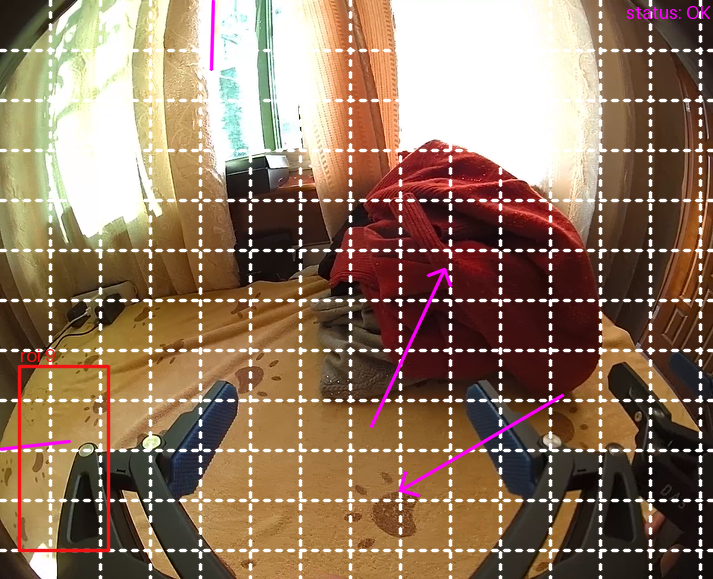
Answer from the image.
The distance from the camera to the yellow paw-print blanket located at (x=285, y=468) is 210 millimeters.
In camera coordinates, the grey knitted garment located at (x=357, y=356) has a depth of 275 millimeters.
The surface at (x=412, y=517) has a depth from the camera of 167 millimeters.
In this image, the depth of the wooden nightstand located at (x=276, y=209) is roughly 434 millimeters.
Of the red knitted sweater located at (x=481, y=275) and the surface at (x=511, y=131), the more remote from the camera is the surface at (x=511, y=131).
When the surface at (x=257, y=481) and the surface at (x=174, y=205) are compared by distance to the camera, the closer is the surface at (x=257, y=481).
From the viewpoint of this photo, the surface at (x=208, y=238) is 388 millimeters away.
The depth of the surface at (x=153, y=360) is 325 millimeters.
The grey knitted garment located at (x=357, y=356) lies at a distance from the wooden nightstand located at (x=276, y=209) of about 297 millimeters.
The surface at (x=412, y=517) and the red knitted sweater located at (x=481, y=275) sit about 204 millimeters from each other.
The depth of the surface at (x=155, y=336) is 371 millimeters.
